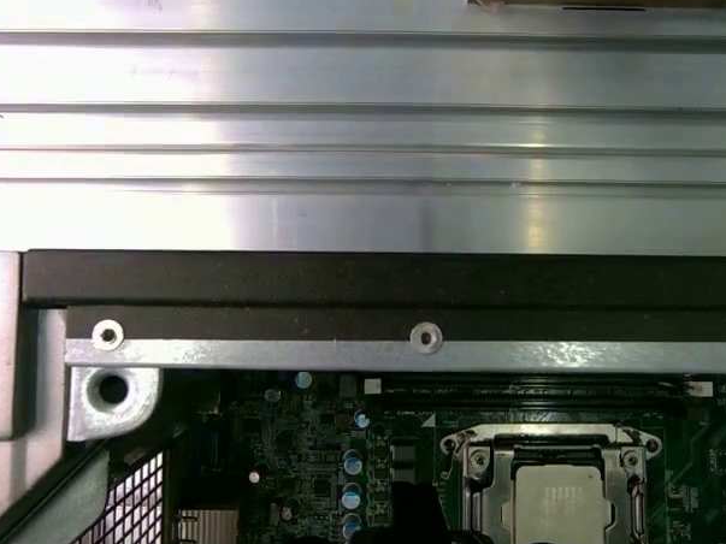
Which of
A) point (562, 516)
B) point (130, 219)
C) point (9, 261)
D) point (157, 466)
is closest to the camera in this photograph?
point (9, 261)

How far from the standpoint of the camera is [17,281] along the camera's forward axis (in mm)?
75

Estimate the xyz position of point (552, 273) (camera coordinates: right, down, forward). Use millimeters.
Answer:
(30, 0, 76)

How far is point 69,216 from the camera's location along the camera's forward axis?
0.825 feet

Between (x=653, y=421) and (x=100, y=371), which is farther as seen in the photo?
(x=653, y=421)

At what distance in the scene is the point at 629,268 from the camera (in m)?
0.076

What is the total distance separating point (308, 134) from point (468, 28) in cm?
10.5

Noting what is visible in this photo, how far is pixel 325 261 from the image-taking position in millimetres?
76

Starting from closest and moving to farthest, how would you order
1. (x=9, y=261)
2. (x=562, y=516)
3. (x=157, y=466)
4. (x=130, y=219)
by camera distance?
1. (x=9, y=261)
2. (x=157, y=466)
3. (x=562, y=516)
4. (x=130, y=219)

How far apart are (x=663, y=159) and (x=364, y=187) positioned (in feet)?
0.548

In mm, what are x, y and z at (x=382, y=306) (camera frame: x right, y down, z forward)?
(3, 5, 76)

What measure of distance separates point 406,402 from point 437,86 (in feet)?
0.547

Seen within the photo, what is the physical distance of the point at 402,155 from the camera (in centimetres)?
25.8

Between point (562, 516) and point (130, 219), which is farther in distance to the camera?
point (130, 219)

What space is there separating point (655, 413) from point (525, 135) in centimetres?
15.3

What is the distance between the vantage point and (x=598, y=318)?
0.251 feet

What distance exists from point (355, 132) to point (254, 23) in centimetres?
8.1

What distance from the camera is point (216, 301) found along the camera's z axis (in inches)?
2.96

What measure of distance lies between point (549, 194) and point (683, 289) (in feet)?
0.650

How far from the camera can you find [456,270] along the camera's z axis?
0.248ft

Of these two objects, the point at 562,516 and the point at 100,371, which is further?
the point at 562,516

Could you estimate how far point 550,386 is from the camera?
0.220m

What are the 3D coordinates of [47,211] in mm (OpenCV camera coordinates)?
(-170, -33, 251)
